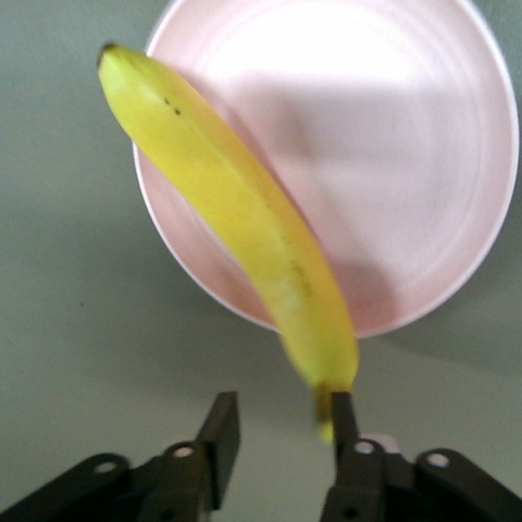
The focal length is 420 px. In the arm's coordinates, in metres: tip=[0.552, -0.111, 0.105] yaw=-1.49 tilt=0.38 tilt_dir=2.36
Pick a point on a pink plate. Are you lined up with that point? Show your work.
Pink plate: pixel (375, 103)
Going straight down, the gripper lands at: (301, 381)
Offset right in the image ≈ 0.017 m
Offset up in the image ≈ 0.113 m
Image right, in the arm's axes = (cos(yaw), sin(yaw)) = (cos(-1.49), sin(-1.49)) = (0.081, -0.997)
Image up, in the arm's axes = (-sin(yaw), cos(yaw)) = (0.997, 0.081)
Move = offset right × image right + offset up × image up = 0.017 × (0.081, -0.997) + 0.113 × (0.997, 0.081) = (0.114, -0.008) m
Target = tip + move = (0.552, -0.111) + (0.114, -0.008) = (0.666, -0.119) m
Distance to move = √(0.114² + (-0.008)²) = 0.114 m
Lined up (within 0.02 m)? 0.114 ≥ 0.02, so no
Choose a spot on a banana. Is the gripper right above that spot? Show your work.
Banana: pixel (158, 108)
Going straight down, the gripper lands at: (301, 381)
Offset right in the image ≈ -0.061 m
Offset up in the image ≈ 0.112 m
Image right, in the arm's axes = (cos(yaw), sin(yaw)) = (cos(-1.49), sin(-1.49)) = (0.081, -0.997)
Image up, in the arm's axes = (-sin(yaw), cos(yaw)) = (0.997, 0.081)
Move = offset right × image right + offset up × image up = -0.061 × (0.081, -0.997) + 0.112 × (0.997, 0.081) = (0.107, 0.070) m
Target = tip + move = (0.552, -0.111) + (0.107, 0.070) = (0.659, -0.041) m
Distance to move = √(0.107² + 0.070²) = 0.128 m
Lined up (within 0.02 m)? 0.128 ≥ 0.02, so no
